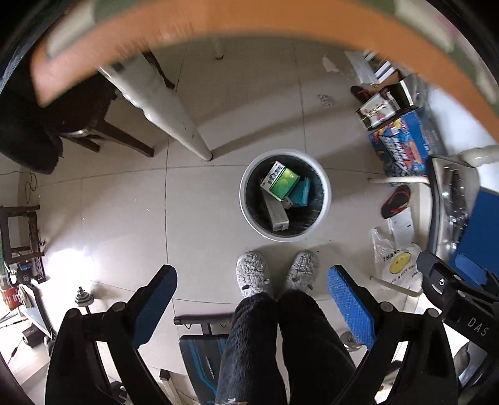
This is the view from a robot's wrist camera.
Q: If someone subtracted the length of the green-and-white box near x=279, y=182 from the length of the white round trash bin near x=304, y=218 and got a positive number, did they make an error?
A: No
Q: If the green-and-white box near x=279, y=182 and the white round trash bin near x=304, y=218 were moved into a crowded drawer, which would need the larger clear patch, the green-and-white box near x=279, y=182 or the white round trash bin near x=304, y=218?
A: The white round trash bin
